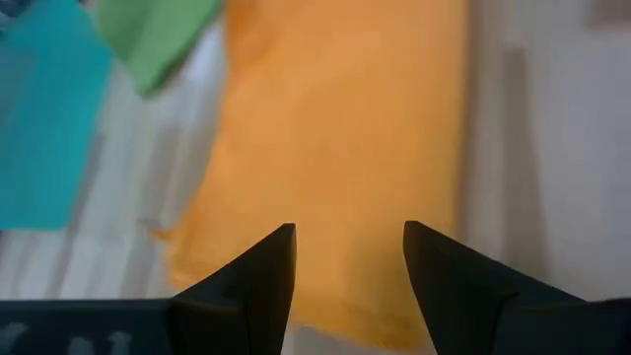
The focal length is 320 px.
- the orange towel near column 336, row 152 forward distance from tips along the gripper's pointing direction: 2.8in
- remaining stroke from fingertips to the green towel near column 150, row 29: 10.7in
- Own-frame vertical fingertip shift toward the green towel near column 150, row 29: up
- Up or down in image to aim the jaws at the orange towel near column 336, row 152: up
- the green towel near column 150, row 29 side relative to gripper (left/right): left
